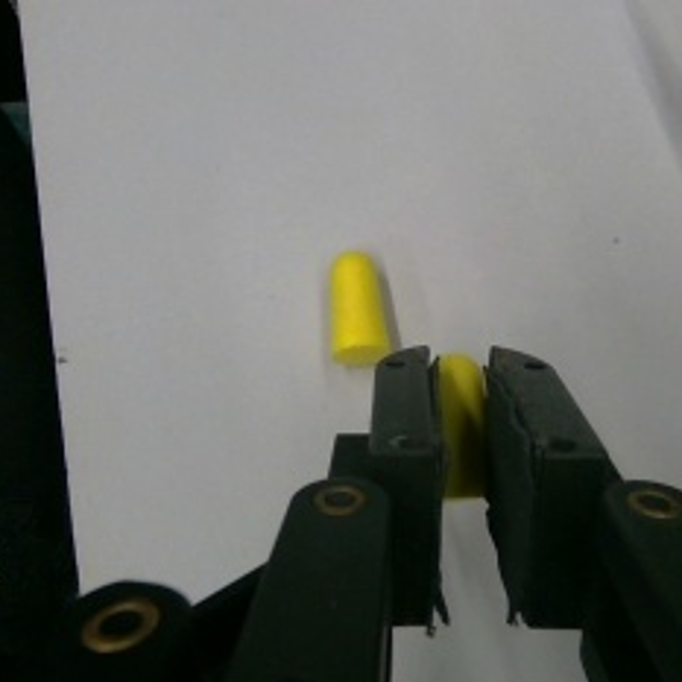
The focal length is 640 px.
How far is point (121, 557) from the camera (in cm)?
13.2
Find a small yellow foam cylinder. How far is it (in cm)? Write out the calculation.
Location: (358, 317)
Edge pixels: (361, 253), (361, 364)
Size in the image = 364 − 253 = 111 px
Physical size ≈ 2.5 cm
Depth = focal length × physical size / size in the image = 640 × 2.5 / 111 = 14.4 cm
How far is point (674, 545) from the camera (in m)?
0.061
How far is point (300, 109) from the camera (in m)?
0.162
